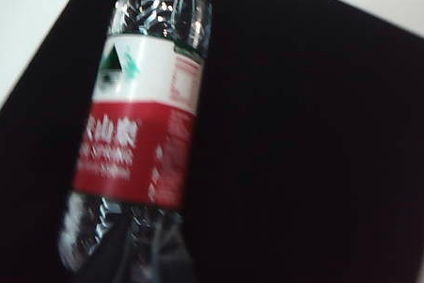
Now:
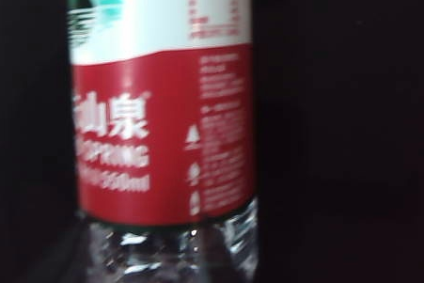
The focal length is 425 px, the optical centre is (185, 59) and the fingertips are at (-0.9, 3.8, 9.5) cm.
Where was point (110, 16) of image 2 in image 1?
[129, 77]
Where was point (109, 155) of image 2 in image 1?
[109, 152]
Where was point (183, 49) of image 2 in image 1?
[164, 103]
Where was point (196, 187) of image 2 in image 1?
[156, 185]
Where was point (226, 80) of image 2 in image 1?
[181, 128]
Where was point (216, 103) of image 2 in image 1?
[174, 139]
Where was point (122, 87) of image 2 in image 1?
[126, 115]
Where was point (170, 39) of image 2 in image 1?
[159, 96]
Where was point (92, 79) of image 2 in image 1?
[108, 108]
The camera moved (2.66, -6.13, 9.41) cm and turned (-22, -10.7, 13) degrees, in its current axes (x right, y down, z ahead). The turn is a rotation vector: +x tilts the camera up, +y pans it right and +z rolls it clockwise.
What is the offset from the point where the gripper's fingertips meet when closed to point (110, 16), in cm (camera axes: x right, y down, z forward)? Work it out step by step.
Same point in image 1: (129, 77)
Lens distortion: small
Corrected for the turn = (129, 77) rotated by (22, 10.7, -13) degrees = (195, -87)
Parallax in y = -87 - 16 = -103 px
Pixels from centre = -87 - 59 = -146 px
Depth = (focal length * move down - pixels from centre * move ahead) / parallax = (425 * (-6.13) - (-146) * 9.41) / (-103) = (-2605.25 - (-1373.86)) / (-103) = -1231.39 / (-103) = 12.0 cm
Right of the camera = (x - centre x) * depth / focal length = (110 - 185) * 12.0 / 425 = -2.1 cm
Down from the camera = (y - centre y) * depth / focal length = (16 - 59) * 12.0 / 425 = -1.2 cm
Offset = (right, down, depth) - fingertips = (-2.1, -1.2, 12.0) - (-0.9, 3.8, 9.5) = (-1.2, -5.0, 2.5) cm
Is that point where the fingertips would close? no
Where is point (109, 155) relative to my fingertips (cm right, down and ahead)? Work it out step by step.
Same point in image 1: (109, 152)
Lens distortion: small
Corrected for the turn = (109, 152) rotated by (22, 10.7, -13) degrees = (194, -7)
Parallax in y = -7 - 155 = -162 px
Pixels from centre = -7 - 59 = -66 px
Depth = (focal length * move down - pixels from centre * move ahead) / parallax = (425 * (-6.13) - (-66) * 9.41) / (-162) = (-2605.25 - (-621.06)) / (-162) = -1984.19 / (-162) = 12.2 cm
Right of the camera = (x - centre x) * depth / focal length = (109 - 185) * 12.2 / 425 = -2.2 cm
Down from the camera = (y - centre y) * depth / focal length = (155 - 59) * 12.2 / 425 = 2.8 cm
Offset = (right, down, depth) - fingertips = (-2.2, 2.8, 12.2) - (-0.9, 3.8, 9.5) = (-1.3, -1.0, 2.7) cm
Is that point where the fingertips would close? no
